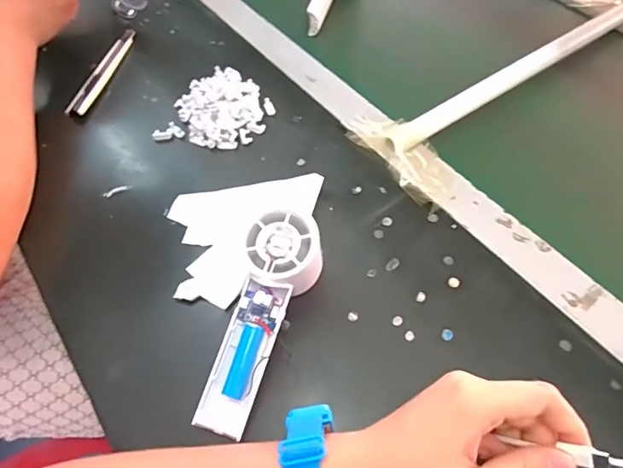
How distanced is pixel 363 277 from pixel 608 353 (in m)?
0.177

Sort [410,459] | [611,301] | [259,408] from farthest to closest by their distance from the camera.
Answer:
[611,301]
[259,408]
[410,459]

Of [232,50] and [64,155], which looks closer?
[64,155]

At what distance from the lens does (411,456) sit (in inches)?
9.23

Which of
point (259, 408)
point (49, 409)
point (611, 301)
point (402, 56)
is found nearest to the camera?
point (259, 408)

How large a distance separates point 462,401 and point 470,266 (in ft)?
0.506

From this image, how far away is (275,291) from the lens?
33.6cm

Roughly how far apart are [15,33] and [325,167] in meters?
0.330

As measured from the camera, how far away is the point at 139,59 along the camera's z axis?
54.9 centimetres

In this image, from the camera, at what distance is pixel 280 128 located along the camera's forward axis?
465mm

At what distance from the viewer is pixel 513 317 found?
1.133ft

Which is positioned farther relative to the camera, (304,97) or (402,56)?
(402,56)

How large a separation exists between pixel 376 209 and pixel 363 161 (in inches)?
2.09

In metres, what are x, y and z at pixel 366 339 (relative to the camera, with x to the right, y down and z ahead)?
(0.040, 0.077, 0.348)

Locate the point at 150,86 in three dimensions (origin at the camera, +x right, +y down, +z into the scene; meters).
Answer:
(-0.175, -0.161, 0.520)

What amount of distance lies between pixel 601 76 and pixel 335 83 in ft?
1.028

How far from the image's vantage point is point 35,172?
17.64 inches

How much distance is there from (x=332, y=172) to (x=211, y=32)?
266mm

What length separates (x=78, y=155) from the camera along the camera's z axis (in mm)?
479

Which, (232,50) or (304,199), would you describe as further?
(232,50)

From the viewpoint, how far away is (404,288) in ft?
1.206

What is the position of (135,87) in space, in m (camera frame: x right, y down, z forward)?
(-0.192, -0.160, 0.520)

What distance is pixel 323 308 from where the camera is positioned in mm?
360
